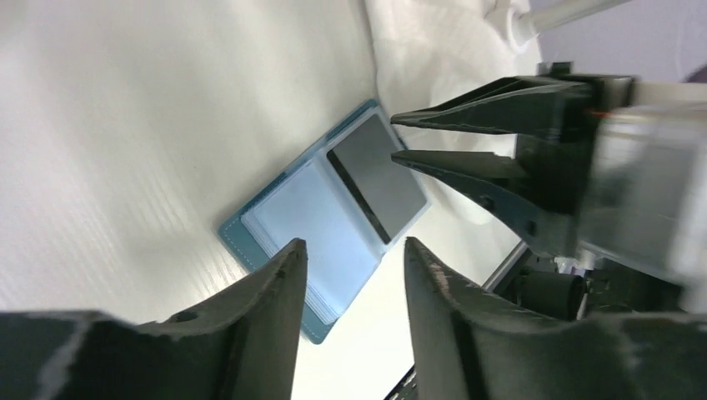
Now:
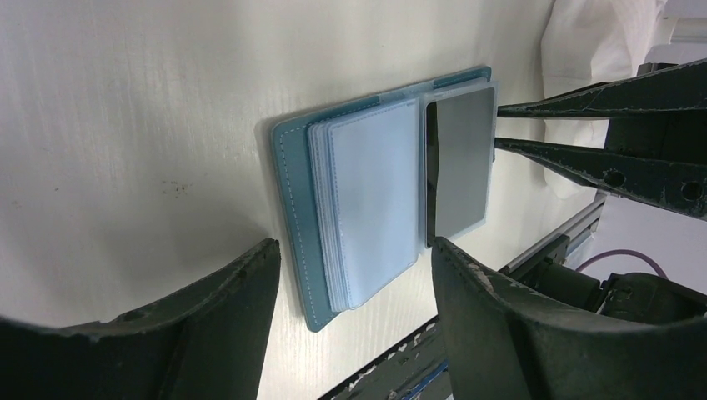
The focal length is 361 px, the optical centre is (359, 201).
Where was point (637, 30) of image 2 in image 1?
[480, 51]
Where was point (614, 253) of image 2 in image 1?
hidden
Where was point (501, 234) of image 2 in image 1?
hidden
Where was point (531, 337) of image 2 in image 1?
on the gripper
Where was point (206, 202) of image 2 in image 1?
out of view
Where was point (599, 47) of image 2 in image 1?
[432, 95]
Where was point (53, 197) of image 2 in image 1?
out of view
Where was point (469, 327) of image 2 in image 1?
on the gripper
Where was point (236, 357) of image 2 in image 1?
on the gripper
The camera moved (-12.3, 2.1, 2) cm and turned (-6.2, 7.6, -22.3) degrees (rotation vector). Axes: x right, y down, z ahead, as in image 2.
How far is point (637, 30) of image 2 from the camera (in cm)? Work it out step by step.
Match in image 1: (480, 51)
Lens distortion: small
Corrected for the turn = (480, 51) rotated by (6.2, -7.6, 22.3) degrees = (488, 61)
Parallax in x = 488 - 637 = -149 px
Pixels from centre = 488 - 359 = 129 px
Depth = (focal length · move right - pixels from centre · move ahead) / parallax = (361 · (-12.3) - 129 · 2) / (-149) = (-4440.3 - 258) / (-149) = -4698.3 / (-149) = 31.5 cm
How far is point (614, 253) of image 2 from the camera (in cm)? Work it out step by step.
Match in image 1: hidden, so can't triangulate
Depth ≈ 63.4 cm
